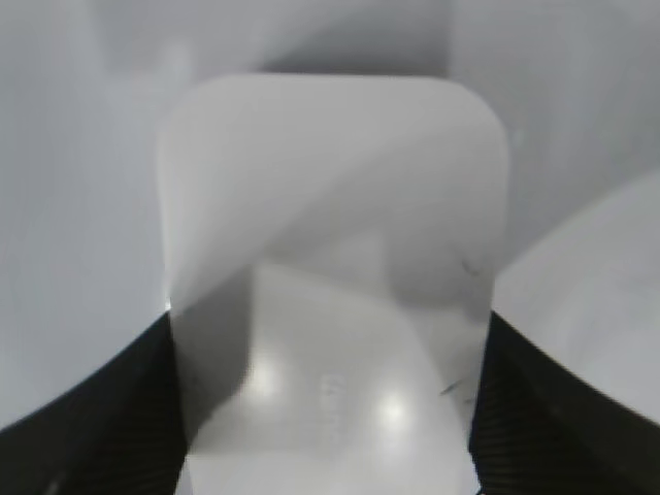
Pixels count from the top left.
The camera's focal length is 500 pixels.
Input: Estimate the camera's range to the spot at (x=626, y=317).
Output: Approx. 0.145 m
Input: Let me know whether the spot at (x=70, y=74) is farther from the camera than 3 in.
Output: Yes
